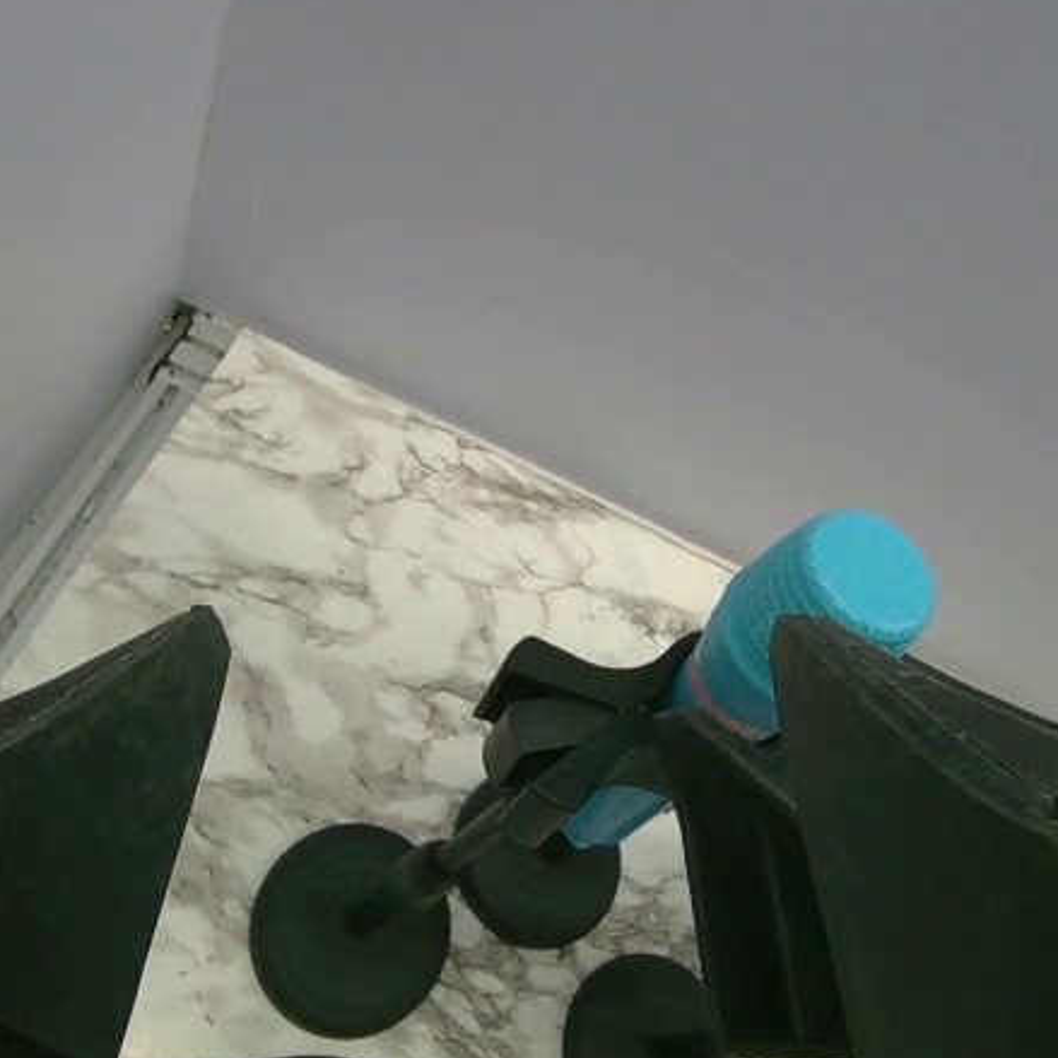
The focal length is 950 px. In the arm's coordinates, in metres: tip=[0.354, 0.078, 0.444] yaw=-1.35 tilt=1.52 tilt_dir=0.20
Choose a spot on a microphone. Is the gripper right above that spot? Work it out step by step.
Microphone: at (844, 567)
Where the gripper would land: (155, 1032)
Gap right in the picture ≈ 0.094 m
Gap up in the picture ≈ 0.051 m
Picture right, in the arm's axes = (cos(yaw), sin(yaw)) = (cos(-1.35), sin(-1.35)) = (0.219, -0.976)
Picture up, in the arm's axes = (-sin(yaw), cos(yaw)) = (0.976, 0.219)
Move = gap right * picture right + gap up * picture up = 0.094 * (0.219, -0.976) + 0.051 * (0.976, 0.219) = (0.070, -0.081) m
New position = tip + move = (0.354, 0.078) + (0.070, -0.081) = (0.424, -0.003) m
Length of the move = sqrt(0.070^2 + (-0.081)^2) = 0.107 m
Lined up (within 0.02 m)? 0.107 >= 0.02, so no
